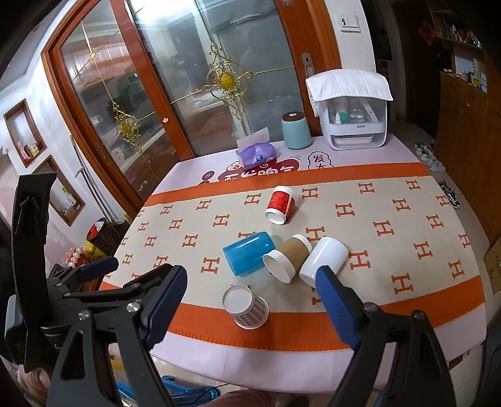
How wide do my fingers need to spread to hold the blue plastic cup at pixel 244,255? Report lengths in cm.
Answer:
10.0
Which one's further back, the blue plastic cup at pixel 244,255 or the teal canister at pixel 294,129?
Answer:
teal canister
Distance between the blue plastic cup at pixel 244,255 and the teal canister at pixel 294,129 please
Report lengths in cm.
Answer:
51.7
